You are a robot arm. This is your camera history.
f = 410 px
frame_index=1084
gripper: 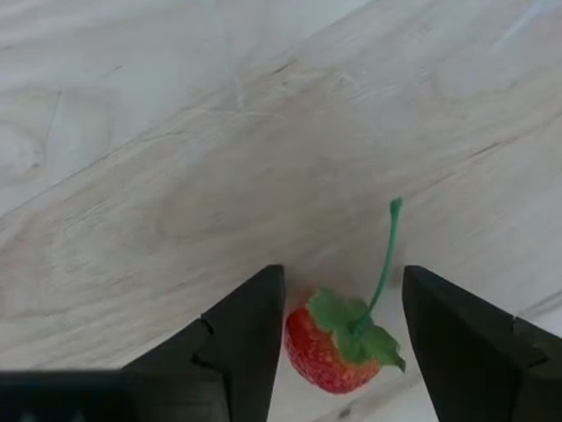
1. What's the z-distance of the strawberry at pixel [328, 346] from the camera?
10.4 centimeters
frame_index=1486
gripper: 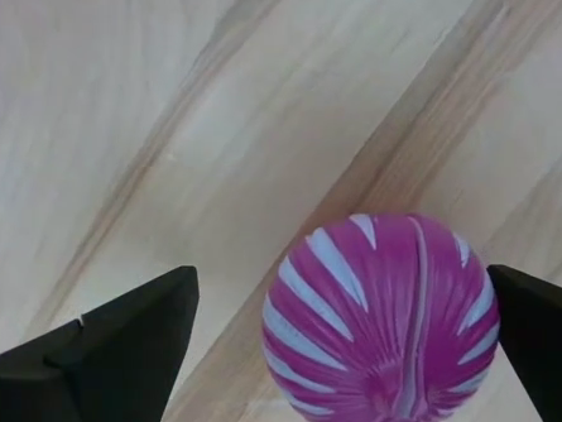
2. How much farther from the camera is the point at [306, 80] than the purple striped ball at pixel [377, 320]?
2.1 centimeters
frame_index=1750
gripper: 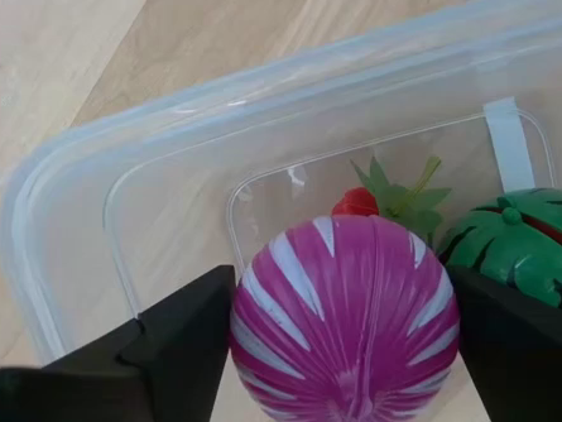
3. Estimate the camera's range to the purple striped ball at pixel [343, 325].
8.4 centimeters
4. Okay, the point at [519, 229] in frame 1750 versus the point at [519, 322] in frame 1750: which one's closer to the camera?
The point at [519, 322] in frame 1750
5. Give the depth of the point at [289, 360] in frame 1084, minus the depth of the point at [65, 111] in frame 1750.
-5.1 centimeters
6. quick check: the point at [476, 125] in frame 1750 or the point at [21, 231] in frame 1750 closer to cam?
The point at [476, 125] in frame 1750
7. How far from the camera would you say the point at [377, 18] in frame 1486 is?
10.0 centimeters
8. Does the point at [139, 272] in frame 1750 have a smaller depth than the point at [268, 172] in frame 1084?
No
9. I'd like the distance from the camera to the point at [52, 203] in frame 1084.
10.6 centimeters
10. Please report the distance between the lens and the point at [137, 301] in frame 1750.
18.0 centimeters
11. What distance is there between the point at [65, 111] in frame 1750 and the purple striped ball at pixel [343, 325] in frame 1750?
14.4 centimeters
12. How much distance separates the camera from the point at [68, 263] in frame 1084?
11.0 centimeters
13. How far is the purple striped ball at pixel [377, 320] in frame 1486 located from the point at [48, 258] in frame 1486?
9.3 centimeters
